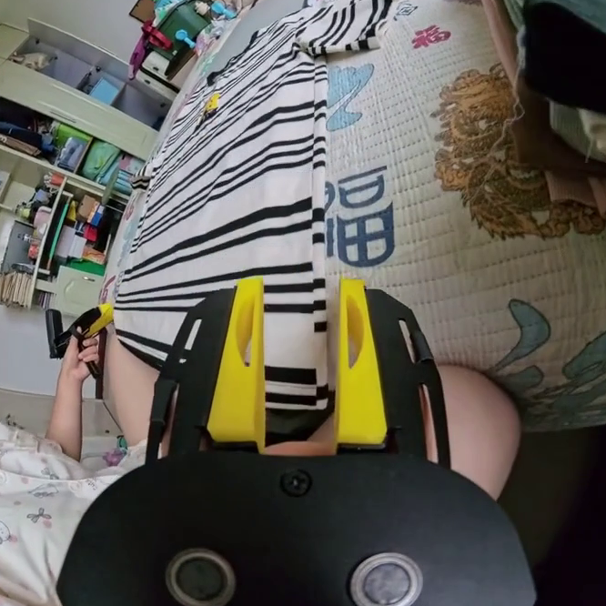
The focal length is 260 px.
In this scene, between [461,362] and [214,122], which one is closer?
[461,362]

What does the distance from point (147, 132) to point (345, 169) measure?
141.65 inches

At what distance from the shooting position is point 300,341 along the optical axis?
238mm

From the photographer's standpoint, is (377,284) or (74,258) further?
(74,258)

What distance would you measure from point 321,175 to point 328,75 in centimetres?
20.2

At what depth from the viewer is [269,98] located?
345mm

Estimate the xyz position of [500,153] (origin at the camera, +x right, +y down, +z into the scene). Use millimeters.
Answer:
(169, -122, 156)

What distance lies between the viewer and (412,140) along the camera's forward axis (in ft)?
0.686

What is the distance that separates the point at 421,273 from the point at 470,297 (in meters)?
0.044

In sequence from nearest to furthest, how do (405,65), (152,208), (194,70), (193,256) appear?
(405,65) → (193,256) → (152,208) → (194,70)

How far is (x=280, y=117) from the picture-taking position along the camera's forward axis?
0.314 metres

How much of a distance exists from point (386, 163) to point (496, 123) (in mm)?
117

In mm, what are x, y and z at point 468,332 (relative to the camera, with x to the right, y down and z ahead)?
(129, 24, 177)

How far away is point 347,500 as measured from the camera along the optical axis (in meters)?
0.044

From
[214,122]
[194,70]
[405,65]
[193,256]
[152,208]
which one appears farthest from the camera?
[194,70]

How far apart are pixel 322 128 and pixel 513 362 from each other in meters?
0.319

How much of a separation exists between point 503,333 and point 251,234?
0.275 m

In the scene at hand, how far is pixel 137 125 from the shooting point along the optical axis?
2.324m

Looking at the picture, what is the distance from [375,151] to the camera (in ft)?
0.770

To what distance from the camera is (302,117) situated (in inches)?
11.63

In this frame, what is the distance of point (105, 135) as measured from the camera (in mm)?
2014

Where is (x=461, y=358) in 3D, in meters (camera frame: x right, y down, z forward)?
(0.129, 0.046, 0.185)

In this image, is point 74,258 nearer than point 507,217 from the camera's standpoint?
No
